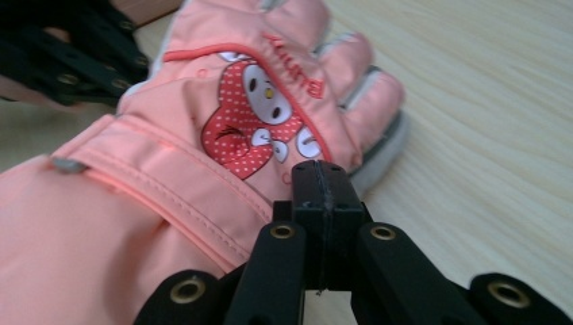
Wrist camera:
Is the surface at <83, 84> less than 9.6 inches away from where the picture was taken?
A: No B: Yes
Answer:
B: Yes
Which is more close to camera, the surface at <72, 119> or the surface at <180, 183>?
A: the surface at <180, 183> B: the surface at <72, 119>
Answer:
A: the surface at <180, 183>
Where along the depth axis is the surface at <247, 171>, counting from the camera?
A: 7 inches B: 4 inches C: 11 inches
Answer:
B: 4 inches
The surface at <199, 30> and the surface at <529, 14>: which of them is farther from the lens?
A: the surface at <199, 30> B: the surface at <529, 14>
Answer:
B: the surface at <529, 14>
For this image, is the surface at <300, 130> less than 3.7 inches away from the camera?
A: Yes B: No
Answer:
B: No
